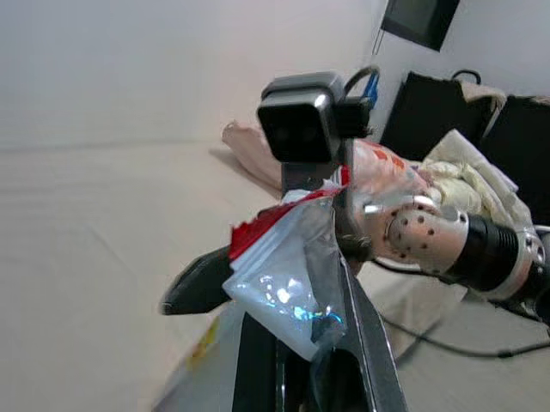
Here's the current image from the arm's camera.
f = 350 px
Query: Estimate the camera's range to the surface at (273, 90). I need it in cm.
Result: 19.5 cm.
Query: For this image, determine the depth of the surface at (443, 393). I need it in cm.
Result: 93.9 cm.
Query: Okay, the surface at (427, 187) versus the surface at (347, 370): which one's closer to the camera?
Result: The surface at (347, 370).
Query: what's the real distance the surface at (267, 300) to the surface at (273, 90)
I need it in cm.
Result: 15.2 cm.
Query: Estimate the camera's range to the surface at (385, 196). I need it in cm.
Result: 28.4 cm.
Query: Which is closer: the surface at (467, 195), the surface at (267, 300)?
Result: The surface at (267, 300).
